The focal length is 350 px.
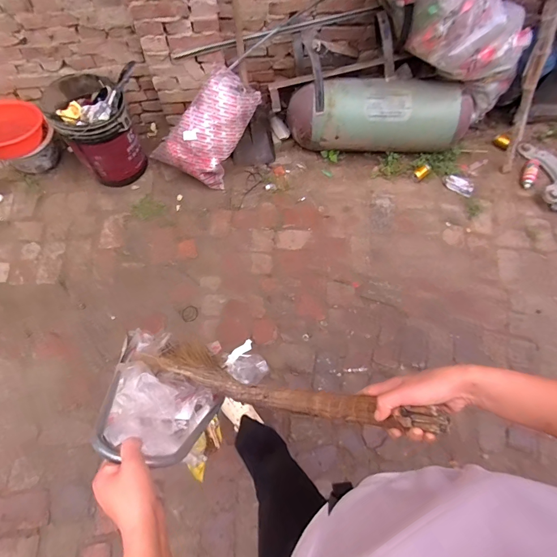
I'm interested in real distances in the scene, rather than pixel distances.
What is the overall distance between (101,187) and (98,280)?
489 millimetres

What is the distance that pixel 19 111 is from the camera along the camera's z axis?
1.500 m

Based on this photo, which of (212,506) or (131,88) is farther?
(131,88)

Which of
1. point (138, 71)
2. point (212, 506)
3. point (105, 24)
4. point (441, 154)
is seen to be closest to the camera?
point (212, 506)

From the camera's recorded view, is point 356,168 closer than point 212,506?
No

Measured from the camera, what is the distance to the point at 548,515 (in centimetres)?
22.1

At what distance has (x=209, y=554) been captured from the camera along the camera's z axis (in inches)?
46.93

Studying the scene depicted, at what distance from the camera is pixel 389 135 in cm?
169.5

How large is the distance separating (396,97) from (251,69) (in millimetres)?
705

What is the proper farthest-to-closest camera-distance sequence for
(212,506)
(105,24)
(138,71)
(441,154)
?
(441,154) > (138,71) > (105,24) > (212,506)

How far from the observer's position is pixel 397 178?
1.803m

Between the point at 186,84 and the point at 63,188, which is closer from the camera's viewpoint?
the point at 186,84

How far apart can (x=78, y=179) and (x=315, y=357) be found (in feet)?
4.864

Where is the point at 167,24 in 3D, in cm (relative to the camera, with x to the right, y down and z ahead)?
(-44.4, -101.9, 138.7)

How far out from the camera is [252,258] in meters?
1.671

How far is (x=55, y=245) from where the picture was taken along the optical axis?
1661mm

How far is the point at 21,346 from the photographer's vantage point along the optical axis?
1.489m

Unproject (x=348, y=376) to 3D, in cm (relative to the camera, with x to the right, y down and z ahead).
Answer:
(29.5, 41.1, 144.7)

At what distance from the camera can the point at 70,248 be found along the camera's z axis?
5.447 ft

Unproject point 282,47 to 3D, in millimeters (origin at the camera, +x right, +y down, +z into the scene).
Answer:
(17, -1085, 1622)

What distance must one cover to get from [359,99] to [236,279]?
99.5 centimetres

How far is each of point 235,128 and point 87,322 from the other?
1.106 meters

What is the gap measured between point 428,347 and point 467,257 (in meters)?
0.510
